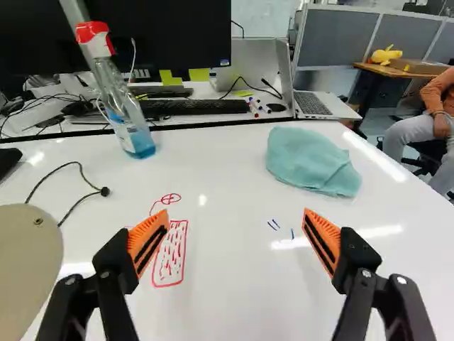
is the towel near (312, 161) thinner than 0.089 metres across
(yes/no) No.
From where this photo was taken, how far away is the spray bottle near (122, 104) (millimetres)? 356 millimetres.
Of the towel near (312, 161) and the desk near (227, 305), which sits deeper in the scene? The towel.
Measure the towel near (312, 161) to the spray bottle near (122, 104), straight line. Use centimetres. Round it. 42 centimetres.
